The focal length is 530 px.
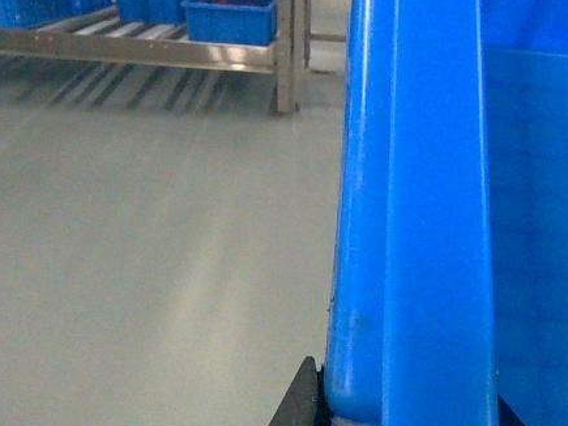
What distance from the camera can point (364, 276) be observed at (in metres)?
0.08

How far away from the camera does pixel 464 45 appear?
3.43 inches

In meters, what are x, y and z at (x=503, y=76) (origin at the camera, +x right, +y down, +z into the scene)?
(0.117, -0.073, 0.277)

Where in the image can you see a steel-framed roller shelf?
(112,50)

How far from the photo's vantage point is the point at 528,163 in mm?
255

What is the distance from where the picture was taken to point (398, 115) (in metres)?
0.08

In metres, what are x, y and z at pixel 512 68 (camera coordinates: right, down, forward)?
(0.123, -0.078, 0.279)

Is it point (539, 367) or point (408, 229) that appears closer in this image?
point (408, 229)

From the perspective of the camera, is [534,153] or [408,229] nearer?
[408,229]

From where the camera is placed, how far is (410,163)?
0.258 feet

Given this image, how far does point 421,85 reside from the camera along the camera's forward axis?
8.4 centimetres

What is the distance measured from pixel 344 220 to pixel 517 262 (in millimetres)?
179

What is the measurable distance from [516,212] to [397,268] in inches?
7.76

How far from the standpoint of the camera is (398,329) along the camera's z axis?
0.07 m

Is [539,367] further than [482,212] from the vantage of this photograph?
Yes

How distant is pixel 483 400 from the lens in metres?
0.07
